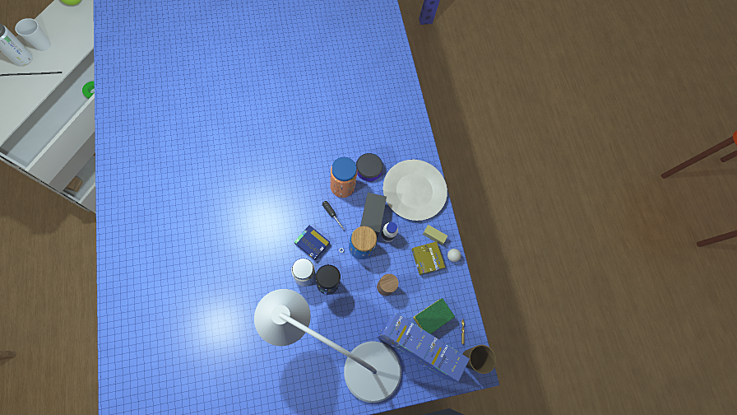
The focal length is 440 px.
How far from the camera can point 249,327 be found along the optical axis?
122.6 cm

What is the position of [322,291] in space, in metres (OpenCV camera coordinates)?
(-0.128, 0.236, 1.233)

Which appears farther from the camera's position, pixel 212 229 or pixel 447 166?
pixel 447 166

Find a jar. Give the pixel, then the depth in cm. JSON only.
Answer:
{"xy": [303, 272], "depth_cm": 117.2}

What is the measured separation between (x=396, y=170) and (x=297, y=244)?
0.390 metres

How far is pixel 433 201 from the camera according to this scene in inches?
54.56

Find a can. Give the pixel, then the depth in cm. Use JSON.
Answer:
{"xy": [369, 166], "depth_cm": 137.4}

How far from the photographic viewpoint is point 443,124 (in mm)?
2292

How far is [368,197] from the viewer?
4.309 feet

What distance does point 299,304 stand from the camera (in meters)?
1.009

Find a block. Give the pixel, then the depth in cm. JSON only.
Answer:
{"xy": [373, 212], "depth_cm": 130.0}

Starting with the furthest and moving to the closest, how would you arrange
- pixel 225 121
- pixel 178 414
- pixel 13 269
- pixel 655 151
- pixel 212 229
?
pixel 655 151 > pixel 13 269 > pixel 225 121 > pixel 212 229 > pixel 178 414

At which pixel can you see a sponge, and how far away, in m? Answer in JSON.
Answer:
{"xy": [434, 316], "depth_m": 1.246}

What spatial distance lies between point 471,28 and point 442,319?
187.4cm

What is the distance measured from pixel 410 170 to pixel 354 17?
0.620 meters

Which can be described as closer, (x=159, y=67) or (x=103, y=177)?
(x=103, y=177)

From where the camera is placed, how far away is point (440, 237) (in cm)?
133.0

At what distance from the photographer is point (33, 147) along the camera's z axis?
1546 mm

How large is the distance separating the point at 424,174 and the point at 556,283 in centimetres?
107.5

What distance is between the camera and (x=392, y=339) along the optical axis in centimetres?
109.2

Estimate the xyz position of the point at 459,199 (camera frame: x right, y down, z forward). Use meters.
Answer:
(0.447, -0.038, 2.167)
